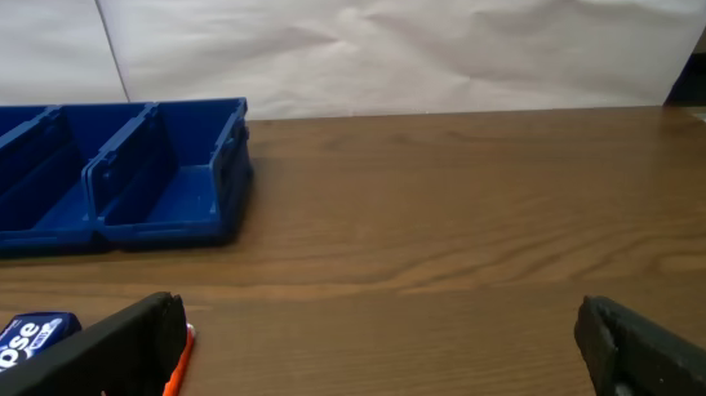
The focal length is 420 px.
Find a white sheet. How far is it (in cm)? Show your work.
Location: (400, 21)
Endpoints: (111, 25), (705, 25)
Apparent size = 705 − 111 = 594 px
True size ≈ 79.0 cm
Depth = focal length × true size / apparent size = 420 × 79.0 / 594 = 55.9 cm
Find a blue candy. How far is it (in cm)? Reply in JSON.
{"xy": [21, 343], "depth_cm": 25.4}
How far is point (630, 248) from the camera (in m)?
0.371
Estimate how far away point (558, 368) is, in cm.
26.9
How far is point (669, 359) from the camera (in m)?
0.069
